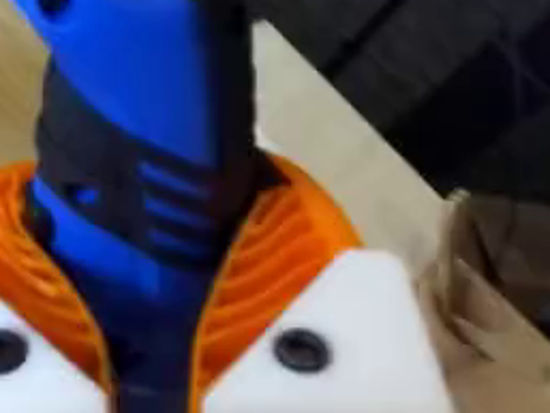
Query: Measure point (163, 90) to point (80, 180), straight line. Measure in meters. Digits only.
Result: 0.027
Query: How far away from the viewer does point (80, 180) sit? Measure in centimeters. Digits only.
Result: 15.8
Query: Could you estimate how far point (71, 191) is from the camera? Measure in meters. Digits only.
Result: 0.159
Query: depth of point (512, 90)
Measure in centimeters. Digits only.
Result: 145.5
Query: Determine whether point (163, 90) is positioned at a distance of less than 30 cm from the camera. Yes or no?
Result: yes
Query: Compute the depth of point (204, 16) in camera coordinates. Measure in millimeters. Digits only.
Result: 148
